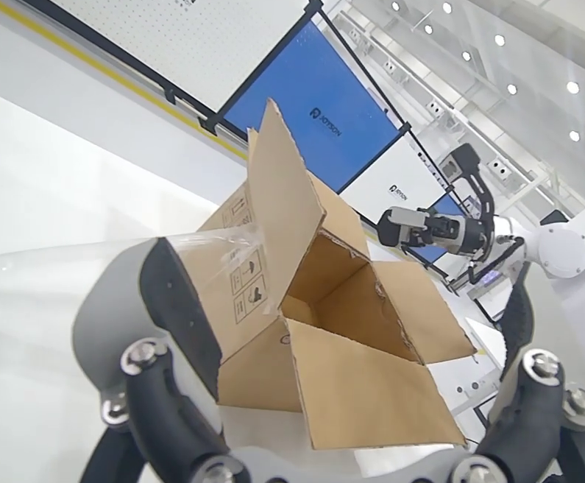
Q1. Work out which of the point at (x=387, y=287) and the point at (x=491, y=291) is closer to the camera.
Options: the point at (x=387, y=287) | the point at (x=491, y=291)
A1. the point at (x=387, y=287)

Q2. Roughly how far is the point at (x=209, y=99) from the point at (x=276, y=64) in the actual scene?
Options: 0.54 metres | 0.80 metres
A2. 0.54 metres

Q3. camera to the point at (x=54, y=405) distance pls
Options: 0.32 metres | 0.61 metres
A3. 0.32 metres

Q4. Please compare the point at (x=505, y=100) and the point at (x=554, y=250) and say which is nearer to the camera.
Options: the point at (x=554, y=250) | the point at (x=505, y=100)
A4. the point at (x=554, y=250)

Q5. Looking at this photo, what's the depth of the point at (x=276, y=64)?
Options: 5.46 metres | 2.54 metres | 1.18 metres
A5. 2.54 metres

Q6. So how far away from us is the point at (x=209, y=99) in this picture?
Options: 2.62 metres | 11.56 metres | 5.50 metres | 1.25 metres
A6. 2.62 metres

